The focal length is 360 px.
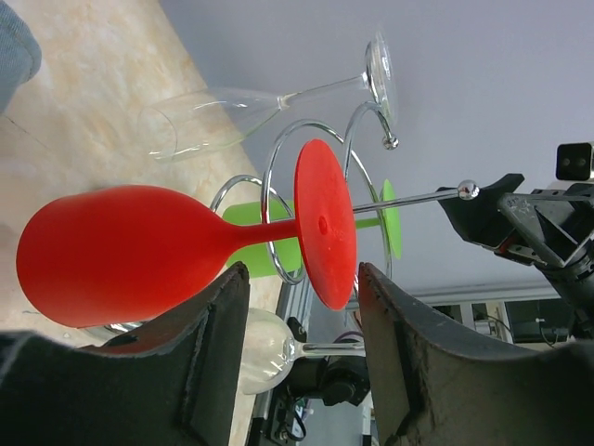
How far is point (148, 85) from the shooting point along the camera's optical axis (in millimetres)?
408

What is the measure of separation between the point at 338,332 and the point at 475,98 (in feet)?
1.946

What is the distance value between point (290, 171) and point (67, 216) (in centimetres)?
50.8

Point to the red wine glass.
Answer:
(121, 243)

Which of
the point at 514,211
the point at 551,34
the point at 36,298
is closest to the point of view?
the point at 36,298

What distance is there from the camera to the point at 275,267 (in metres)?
0.246

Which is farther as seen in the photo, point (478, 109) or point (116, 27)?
point (478, 109)

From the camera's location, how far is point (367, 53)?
249 mm

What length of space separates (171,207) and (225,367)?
10.7 centimetres

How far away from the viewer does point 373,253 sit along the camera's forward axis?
82.3 cm

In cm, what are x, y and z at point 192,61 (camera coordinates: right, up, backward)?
(-15.1, 22.3, -49.8)

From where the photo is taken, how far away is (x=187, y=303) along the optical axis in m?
0.100

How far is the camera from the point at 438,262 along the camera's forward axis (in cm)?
80.8

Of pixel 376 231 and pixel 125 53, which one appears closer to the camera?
pixel 125 53

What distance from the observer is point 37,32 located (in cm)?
29.8

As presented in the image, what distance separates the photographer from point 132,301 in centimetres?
18.3

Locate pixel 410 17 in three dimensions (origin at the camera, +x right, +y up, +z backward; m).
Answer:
(0.142, 0.268, -0.467)

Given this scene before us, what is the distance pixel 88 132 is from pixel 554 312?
41.40 inches
